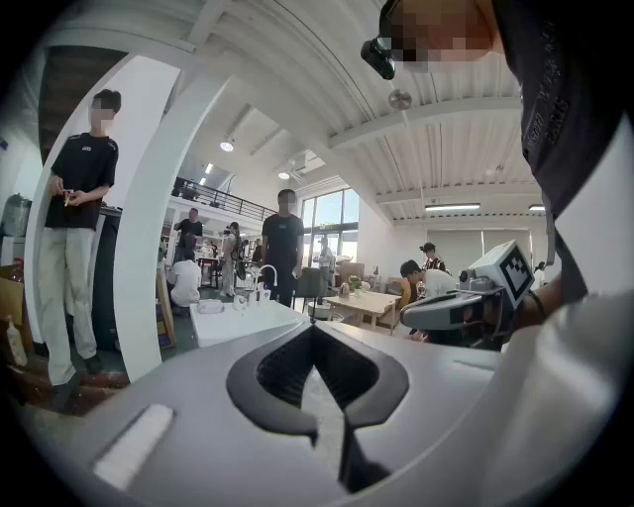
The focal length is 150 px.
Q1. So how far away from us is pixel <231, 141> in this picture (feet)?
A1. approx. 15.4ft

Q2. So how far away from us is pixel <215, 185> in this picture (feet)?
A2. approx. 19.4ft

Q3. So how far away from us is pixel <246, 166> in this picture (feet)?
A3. approx. 20.3ft

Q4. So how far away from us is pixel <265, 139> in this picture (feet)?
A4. approx. 16.8ft

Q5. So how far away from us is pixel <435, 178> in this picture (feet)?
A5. approx. 7.3ft

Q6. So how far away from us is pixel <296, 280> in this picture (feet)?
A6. approx. 5.9ft

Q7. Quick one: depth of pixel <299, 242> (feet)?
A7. approx. 5.7ft

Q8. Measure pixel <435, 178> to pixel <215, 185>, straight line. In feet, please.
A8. approx. 26.3ft

